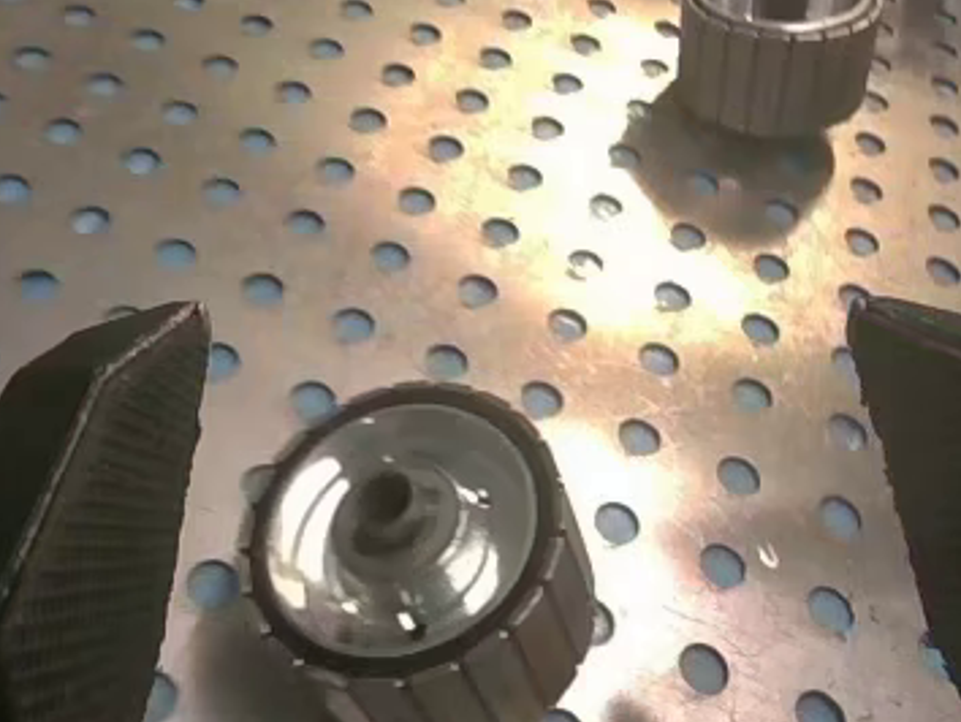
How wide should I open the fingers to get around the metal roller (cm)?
3.3 centimeters.
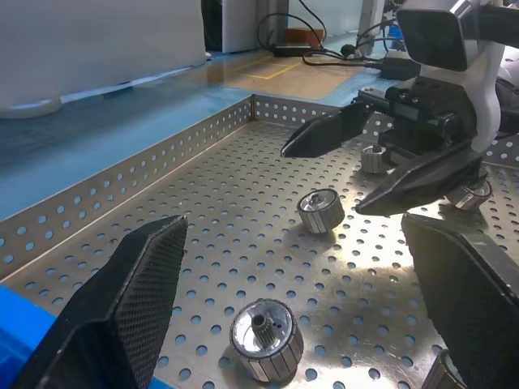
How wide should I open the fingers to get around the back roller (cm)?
3.4 centimeters.
